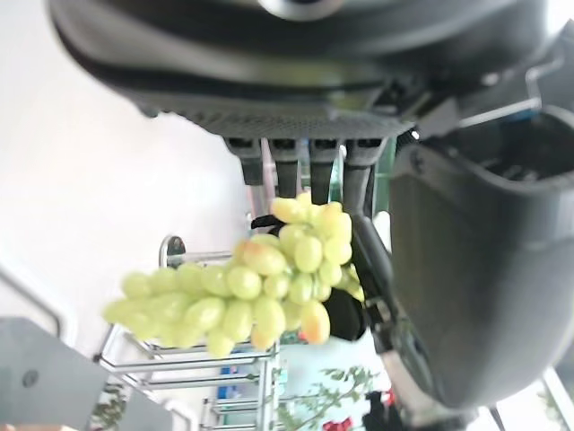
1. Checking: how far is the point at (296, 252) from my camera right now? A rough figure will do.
about 15 centimeters
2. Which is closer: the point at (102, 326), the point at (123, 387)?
the point at (123, 387)
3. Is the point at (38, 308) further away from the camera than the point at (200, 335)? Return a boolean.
true
